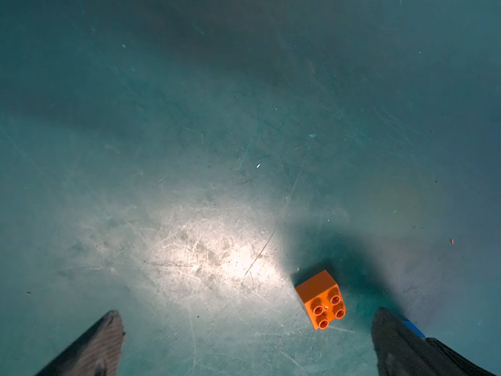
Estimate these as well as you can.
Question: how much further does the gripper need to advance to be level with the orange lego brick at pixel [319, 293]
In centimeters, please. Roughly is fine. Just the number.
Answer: 8

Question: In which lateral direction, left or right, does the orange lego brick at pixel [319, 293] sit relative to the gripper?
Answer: right

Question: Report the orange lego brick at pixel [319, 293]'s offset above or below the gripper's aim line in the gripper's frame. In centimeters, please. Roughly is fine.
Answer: 9 down

